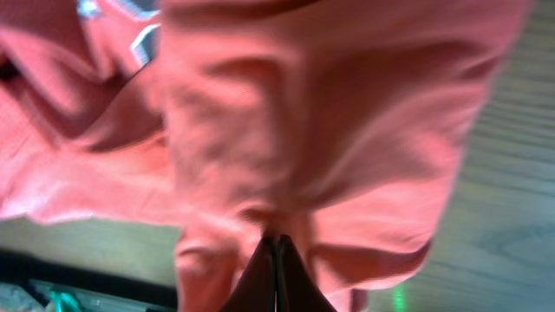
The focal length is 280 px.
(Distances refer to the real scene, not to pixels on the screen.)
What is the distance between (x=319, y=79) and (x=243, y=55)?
0.029 metres

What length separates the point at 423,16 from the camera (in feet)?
0.300

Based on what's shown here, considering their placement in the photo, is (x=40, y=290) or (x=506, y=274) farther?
(x=40, y=290)

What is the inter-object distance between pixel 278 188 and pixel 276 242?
0.032 m

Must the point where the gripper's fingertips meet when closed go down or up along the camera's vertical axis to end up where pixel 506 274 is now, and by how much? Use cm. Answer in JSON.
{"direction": "down", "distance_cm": 4.9}

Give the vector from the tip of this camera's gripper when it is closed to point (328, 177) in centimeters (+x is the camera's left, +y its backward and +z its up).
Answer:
(-2.2, -1.9, 2.6)

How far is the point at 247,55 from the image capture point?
101mm

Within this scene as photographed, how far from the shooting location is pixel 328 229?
126mm

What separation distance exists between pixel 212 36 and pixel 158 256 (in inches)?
8.92

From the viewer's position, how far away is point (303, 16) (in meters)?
0.093

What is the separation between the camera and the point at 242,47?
0.324ft

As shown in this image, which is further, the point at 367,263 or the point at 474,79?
the point at 367,263

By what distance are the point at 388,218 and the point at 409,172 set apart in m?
0.023

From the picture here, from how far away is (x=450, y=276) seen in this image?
0.681 feet

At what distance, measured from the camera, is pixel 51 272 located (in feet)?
1.032

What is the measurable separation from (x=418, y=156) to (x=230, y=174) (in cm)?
7.6

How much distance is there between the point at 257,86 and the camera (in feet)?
0.343

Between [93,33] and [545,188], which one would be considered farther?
[545,188]

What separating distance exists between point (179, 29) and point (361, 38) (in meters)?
0.063

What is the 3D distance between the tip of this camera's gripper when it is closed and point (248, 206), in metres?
0.031

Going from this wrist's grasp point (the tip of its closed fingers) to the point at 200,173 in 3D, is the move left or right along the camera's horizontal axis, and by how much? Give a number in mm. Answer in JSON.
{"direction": "left", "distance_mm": 32}

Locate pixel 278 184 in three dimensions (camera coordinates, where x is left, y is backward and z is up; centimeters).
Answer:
(-0.2, -11.6, -1.2)

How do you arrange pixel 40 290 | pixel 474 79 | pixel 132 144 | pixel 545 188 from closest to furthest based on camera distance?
pixel 474 79 < pixel 132 144 < pixel 545 188 < pixel 40 290

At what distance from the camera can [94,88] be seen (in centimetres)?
11.6

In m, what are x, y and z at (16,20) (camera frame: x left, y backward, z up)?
(0.091, -0.098, 0.047)

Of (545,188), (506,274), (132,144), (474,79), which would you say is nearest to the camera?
(474,79)

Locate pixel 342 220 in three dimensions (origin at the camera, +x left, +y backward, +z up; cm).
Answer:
(-3.0, -12.4, -2.9)
